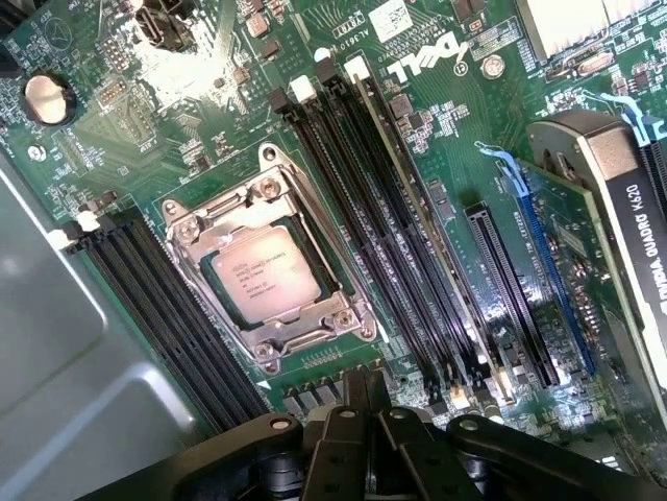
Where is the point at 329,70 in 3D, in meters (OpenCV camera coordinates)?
(-0.001, -0.065, 0.143)

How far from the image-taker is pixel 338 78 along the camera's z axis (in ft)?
0.481

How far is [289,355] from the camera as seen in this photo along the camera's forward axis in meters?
0.207

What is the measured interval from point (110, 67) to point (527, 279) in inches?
7.96

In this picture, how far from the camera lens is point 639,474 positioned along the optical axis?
17.8cm

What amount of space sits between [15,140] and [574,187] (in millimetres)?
235

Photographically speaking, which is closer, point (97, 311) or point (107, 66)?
point (107, 66)

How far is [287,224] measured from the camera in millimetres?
180

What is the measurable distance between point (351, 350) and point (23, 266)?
15.8 centimetres

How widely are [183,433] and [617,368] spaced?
217 millimetres

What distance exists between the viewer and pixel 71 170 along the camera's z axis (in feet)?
0.641

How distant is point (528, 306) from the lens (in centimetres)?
17.8

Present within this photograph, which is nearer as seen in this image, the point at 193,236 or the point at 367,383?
the point at 367,383

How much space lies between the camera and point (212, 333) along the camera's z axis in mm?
212

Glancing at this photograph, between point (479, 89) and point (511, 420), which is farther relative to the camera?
point (511, 420)

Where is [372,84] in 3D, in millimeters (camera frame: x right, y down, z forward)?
(15, -64, 153)

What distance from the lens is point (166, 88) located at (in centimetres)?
17.4
